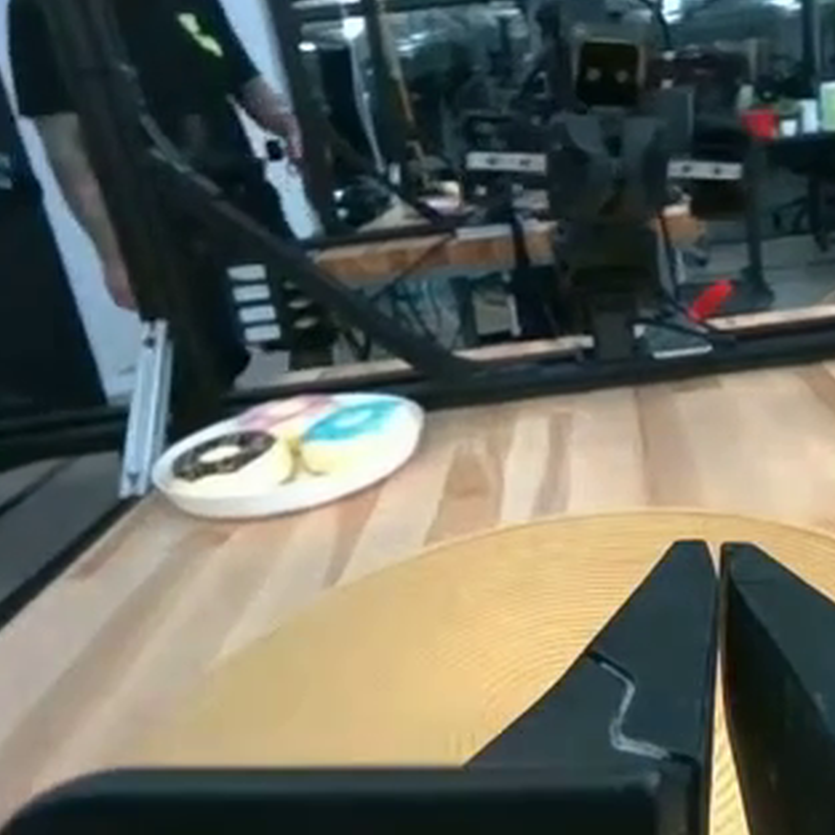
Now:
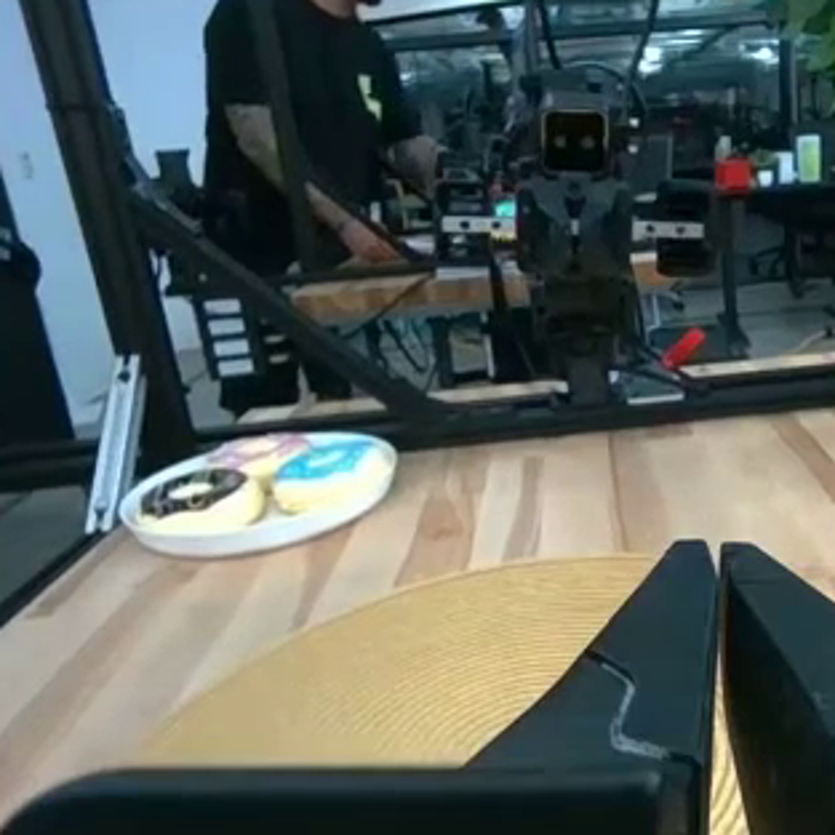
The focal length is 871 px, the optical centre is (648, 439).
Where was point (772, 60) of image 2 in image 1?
[794, 5]
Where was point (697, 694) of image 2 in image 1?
on the gripper
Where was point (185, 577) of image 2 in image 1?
[219, 539]
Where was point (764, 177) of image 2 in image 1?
[787, 126]
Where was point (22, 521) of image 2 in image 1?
[66, 487]
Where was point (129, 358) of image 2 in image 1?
[155, 324]
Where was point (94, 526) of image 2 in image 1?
[128, 491]
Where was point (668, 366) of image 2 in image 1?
[695, 319]
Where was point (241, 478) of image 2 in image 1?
[270, 440]
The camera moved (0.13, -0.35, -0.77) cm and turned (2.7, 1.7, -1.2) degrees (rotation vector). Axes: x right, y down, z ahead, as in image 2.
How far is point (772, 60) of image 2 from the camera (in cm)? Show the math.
In image 1: (794, 5)
Lens distortion: small
With the camera's turn undone = (794, 5) rotated by (-2.7, -1.7, 1.2) degrees = (773, 60)
Shift in x = 773 − 772 = 1 px, too small to triangulate
Depth ≈ 443.9 cm
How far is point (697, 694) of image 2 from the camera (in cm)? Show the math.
In image 1: it moves with the camera, so can't triangulate
Depth ≈ 6.8 cm
